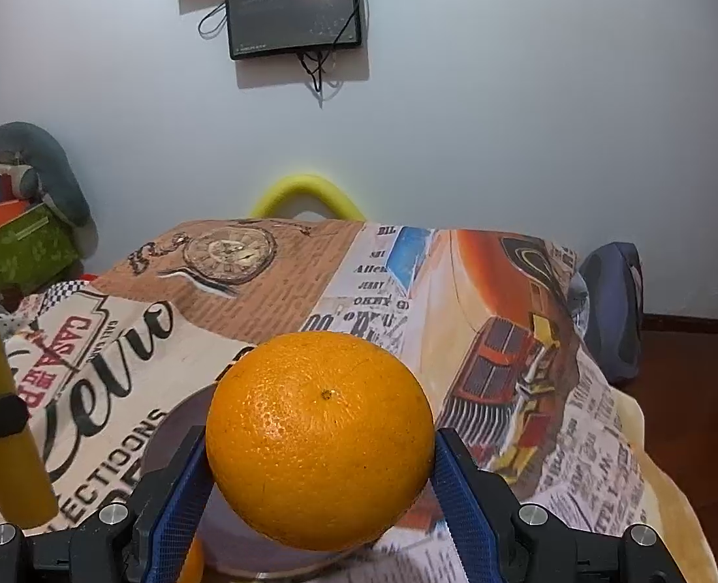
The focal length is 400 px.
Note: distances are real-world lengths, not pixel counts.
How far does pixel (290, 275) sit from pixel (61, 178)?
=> around 1289 mm
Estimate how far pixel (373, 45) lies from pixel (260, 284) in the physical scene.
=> around 945 mm
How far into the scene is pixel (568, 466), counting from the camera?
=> around 259 mm
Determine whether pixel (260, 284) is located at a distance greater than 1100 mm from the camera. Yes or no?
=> no
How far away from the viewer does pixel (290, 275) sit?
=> around 514 mm
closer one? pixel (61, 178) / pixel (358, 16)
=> pixel (358, 16)
